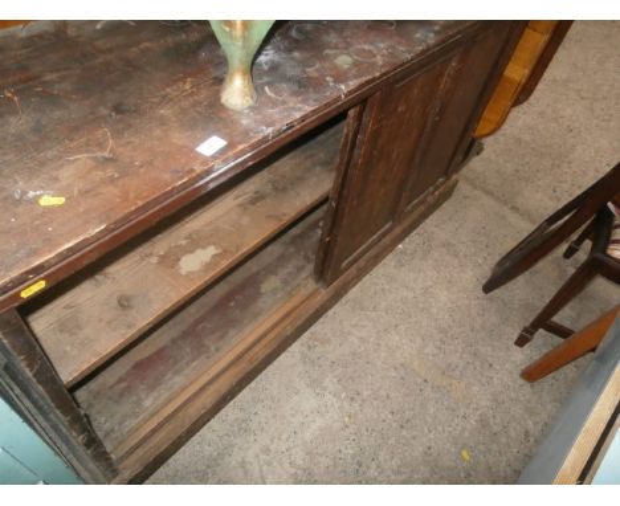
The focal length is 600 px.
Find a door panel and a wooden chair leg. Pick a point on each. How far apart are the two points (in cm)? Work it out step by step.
Door panel: at (407, 145), depth ≈ 158.4 cm
Wooden chair leg: at (558, 301), depth ≈ 174.9 cm
Gap in the image plane ≈ 63.0 cm
Depth gap = 174.9 - 158.4 = 16.5 cm
Total distance = sqrt(gap in the image plane^2 + depth gap^2) = sqrt(63.0^2 + 16.5^2) = 65.1 cm
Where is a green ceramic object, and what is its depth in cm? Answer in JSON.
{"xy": [240, 58], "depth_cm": 108.7}
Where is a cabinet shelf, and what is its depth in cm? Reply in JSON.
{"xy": [180, 258], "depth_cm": 134.6}
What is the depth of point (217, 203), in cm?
149.0
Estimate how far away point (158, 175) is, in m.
1.018
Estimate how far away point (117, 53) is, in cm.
119.0
